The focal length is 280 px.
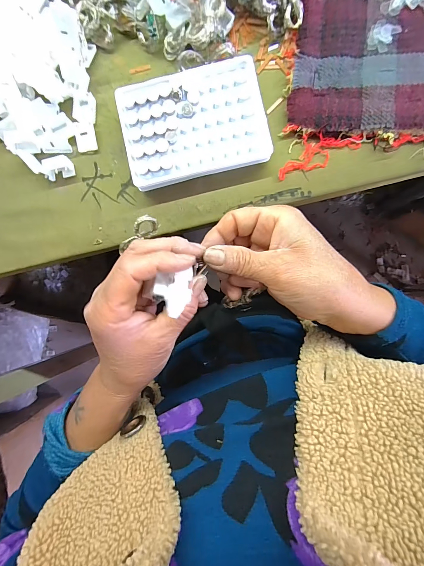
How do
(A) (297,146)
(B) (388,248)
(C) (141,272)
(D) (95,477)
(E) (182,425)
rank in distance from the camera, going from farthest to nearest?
(B) (388,248) > (A) (297,146) > (E) (182,425) > (D) (95,477) > (C) (141,272)

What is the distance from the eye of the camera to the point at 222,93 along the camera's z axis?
10.27 inches

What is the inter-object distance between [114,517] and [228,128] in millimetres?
316

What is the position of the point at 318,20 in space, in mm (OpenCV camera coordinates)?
(98, -241, 259)

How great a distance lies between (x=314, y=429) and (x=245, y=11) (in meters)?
0.373

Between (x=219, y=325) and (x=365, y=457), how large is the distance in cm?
21.3

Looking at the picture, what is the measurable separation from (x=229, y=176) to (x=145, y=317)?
0.534ft

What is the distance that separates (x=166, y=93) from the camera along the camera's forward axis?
25.8 cm

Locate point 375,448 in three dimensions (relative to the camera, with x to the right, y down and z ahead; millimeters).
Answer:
(96, 97, 165)

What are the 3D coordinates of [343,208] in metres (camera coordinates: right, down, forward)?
(0.472, -0.268, 1.014)

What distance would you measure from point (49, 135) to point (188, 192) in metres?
0.149

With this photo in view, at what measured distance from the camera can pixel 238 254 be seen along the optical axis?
0.205 metres

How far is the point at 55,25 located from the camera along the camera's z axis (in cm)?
27.5

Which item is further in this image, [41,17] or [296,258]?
[41,17]

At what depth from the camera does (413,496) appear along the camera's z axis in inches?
5.85

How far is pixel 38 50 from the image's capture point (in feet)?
0.875

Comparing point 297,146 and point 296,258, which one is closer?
point 296,258

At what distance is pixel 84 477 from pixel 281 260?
0.729 ft

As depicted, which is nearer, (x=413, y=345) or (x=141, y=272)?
(x=141, y=272)

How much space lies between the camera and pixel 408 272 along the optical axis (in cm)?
99.2

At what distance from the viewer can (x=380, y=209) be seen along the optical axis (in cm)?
98.8

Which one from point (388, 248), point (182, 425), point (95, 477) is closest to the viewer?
point (95, 477)

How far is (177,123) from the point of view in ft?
0.847
